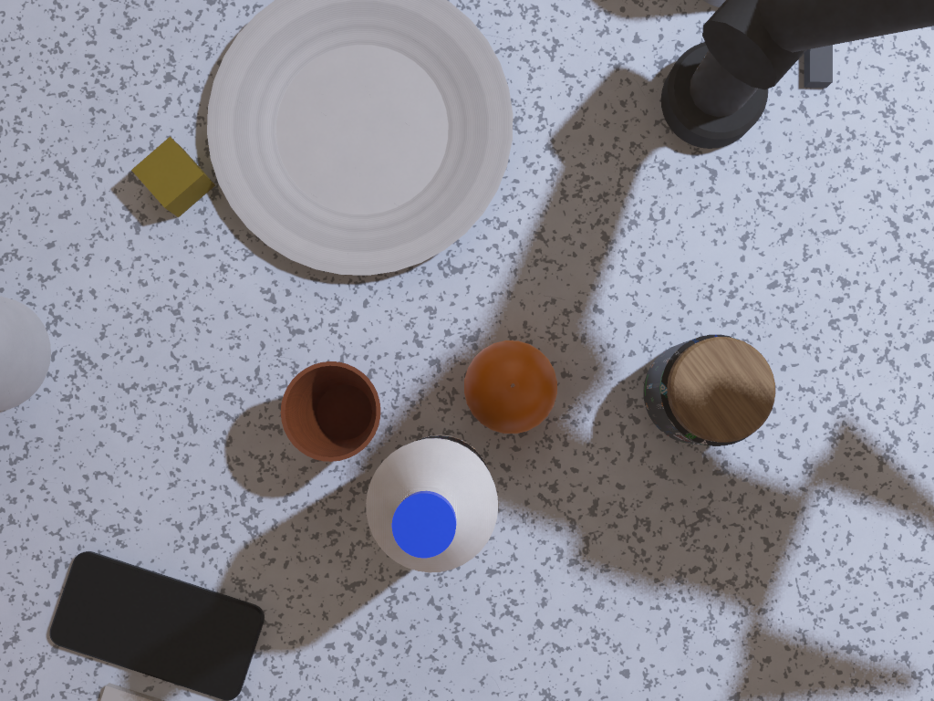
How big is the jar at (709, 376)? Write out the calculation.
Actual size ≈ 7.3 cm
Endpoints: (709, 335), (709, 444)
Apparent size = 444 − 335 = 109 px
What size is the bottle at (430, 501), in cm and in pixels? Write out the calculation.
Actual size ≈ 7.4 cm
Endpoints: (406, 444), (458, 566)
Apparent size = √((458 − 406)² + (566 − 444)²) = 133 px
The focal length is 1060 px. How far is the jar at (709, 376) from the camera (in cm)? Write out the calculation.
Depth = focal length × actual size / apparent size = 1060 × 7.3 / 109 = 71.0 cm
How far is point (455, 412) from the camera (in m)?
0.797
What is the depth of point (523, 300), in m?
0.803
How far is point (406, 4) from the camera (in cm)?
80.2
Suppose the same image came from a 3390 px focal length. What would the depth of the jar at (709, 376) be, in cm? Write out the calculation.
Depth = focal length × actual size / apparent size = 3390 × 7.3 / 109 = 227.0 cm
